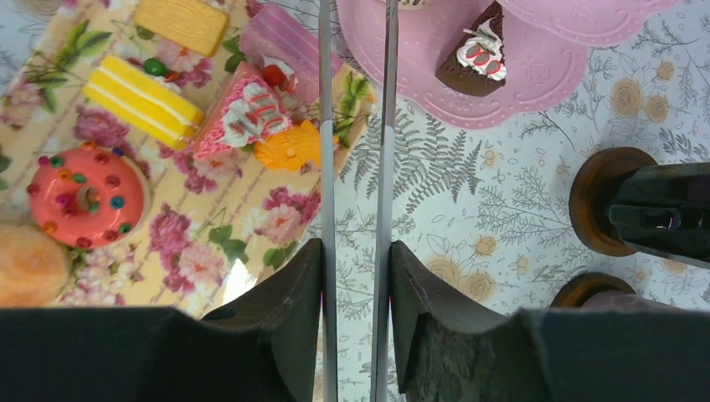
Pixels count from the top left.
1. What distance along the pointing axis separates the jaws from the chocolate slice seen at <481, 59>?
Around 17.8cm.
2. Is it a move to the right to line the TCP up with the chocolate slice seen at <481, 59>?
Yes.
